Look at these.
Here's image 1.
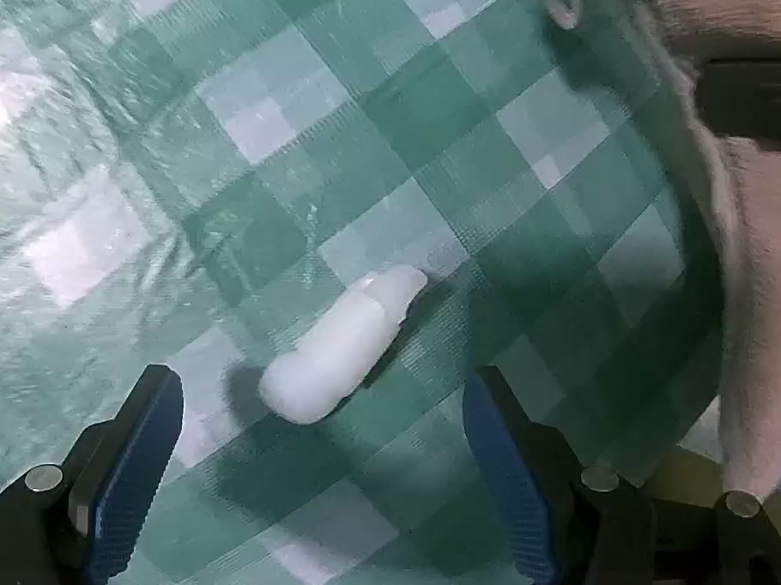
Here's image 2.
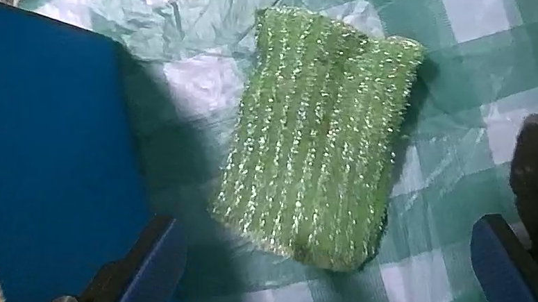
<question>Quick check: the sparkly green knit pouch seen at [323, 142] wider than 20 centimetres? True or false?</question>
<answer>false</answer>
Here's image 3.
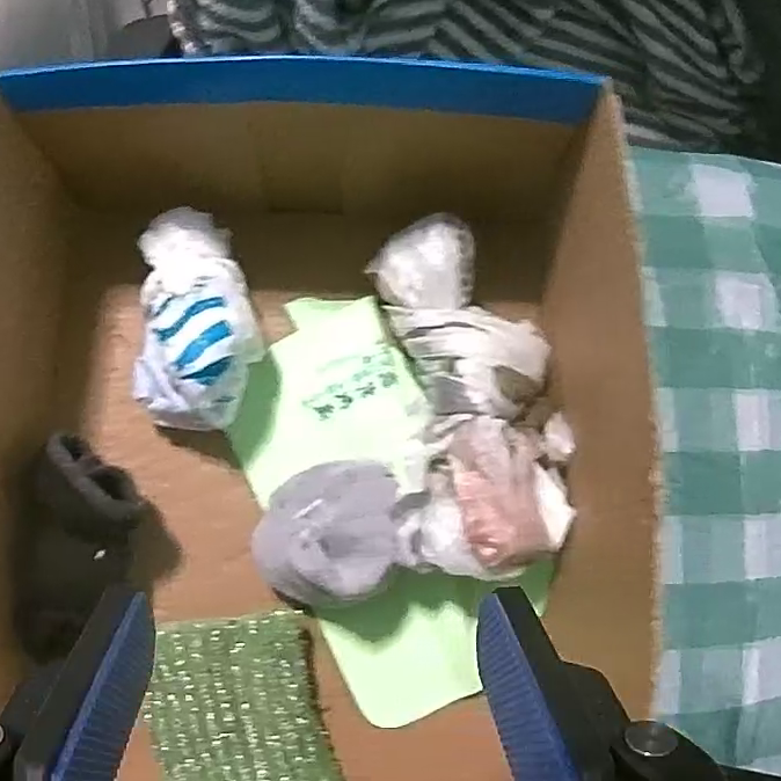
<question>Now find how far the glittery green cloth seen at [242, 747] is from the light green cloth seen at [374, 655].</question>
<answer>approximately 6.7 centimetres</answer>
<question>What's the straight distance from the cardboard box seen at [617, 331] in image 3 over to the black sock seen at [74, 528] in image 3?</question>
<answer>approximately 20.6 centimetres</answer>
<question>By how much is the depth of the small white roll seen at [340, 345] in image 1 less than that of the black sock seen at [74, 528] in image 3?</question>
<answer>12.6 centimetres</answer>
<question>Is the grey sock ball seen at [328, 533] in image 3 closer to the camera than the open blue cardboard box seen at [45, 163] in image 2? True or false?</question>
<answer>false</answer>
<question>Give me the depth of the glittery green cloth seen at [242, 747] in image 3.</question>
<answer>approximately 26.3 centimetres</answer>
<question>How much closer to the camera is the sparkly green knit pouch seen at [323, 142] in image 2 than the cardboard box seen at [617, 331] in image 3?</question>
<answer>3.4 centimetres</answer>
